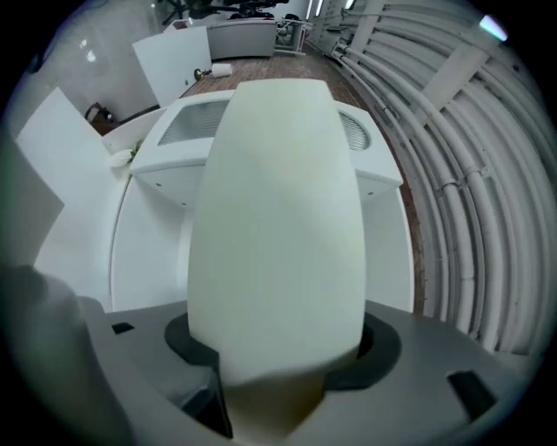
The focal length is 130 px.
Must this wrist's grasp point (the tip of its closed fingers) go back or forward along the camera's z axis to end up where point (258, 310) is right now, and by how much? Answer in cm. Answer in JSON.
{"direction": "back", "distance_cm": 5.5}

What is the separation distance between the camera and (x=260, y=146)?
68 mm

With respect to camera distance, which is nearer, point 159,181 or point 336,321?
point 336,321

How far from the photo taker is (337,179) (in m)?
0.064

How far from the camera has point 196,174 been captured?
0.243 m

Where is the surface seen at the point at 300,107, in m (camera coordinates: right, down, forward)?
(0.015, -0.081, 0.074)

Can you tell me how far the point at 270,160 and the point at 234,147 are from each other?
0.023 metres

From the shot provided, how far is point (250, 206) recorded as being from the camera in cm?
6.1

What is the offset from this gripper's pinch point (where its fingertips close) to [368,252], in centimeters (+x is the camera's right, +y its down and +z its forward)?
(27.4, 3.3, 23.7)

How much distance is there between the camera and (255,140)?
0.224 ft

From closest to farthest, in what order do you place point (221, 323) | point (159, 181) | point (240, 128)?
point (221, 323), point (240, 128), point (159, 181)

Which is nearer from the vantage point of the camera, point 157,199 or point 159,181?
point 159,181

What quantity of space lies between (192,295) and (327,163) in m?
0.097

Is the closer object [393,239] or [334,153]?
[334,153]

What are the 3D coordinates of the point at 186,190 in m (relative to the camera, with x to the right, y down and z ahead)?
(-0.240, -0.087, 0.298)

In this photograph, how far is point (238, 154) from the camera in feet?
0.217

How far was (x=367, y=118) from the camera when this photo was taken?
1.010ft

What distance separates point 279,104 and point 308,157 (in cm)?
5.2

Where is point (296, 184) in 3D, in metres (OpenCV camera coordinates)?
(0.009, -0.019, 0.063)

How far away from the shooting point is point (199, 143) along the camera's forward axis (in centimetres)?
21.2

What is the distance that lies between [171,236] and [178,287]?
7.04 inches

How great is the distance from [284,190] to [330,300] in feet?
0.182

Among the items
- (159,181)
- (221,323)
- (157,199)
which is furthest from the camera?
(157,199)

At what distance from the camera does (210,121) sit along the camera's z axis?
0.244 meters

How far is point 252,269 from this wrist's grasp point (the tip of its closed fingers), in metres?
0.061

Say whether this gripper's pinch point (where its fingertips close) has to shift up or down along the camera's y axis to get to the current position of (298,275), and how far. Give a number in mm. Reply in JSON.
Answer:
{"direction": "up", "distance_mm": 30}
